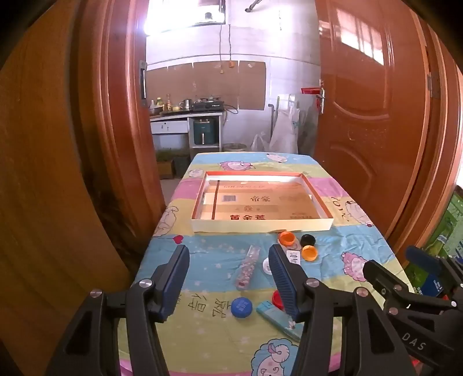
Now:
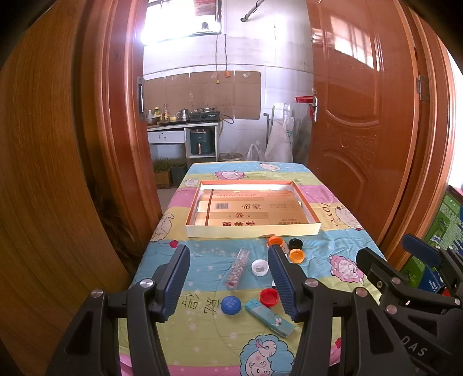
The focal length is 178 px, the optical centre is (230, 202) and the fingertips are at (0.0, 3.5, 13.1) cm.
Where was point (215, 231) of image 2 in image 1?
[222, 225]
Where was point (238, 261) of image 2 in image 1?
[249, 259]
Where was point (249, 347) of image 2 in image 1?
[260, 352]
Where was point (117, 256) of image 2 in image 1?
[117, 254]
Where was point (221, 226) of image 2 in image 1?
[229, 220]
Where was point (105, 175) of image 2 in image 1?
[103, 167]
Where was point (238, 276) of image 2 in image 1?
[249, 275]
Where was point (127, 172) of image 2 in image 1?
[128, 163]
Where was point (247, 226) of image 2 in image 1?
[257, 221]
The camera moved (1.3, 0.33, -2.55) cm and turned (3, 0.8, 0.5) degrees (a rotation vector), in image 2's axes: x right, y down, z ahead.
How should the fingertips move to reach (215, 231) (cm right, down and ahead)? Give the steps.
Same point in image 1: (222, 225)
Lens distortion: small
Corrected for the turn = (222, 225) rotated by (-3, -0.8, -0.5) degrees = (220, 235)
Shift in x = 220 - 215 = 5 px, too small to triangulate
Depth ≈ 36.5 cm
Right of the camera = (x - centre x) * depth / focal length = (215 - 230) * 36.5 / 178 = -3.1 cm
Down from the camera = (y - centre y) * depth / focal length = (231 - 202) * 36.5 / 178 = 5.9 cm
Offset = (right, down, depth) - fingertips = (-3.1, 5.9, 36.5) - (0.0, 3.5, 13.1) = (-3.1, 2.4, 23.4) cm
Between the fingers? no
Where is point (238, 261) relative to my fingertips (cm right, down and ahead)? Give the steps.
Same point in image 1: (249, 259)
Lens distortion: small
Corrected for the turn = (249, 259) rotated by (-3, -0.8, -0.5) degrees = (247, 269)
Shift in x = 247 - 238 = 9 px, too small to triangulate
Depth ≈ 30.0 cm
Right of the camera ≈ 1.5 cm
Down from the camera ≈ 10.4 cm
Offset = (right, down, depth) - fingertips = (1.5, 10.4, 30.0) - (0.0, 3.5, 13.1) = (1.5, 6.9, 16.9) cm
Between the fingers? no
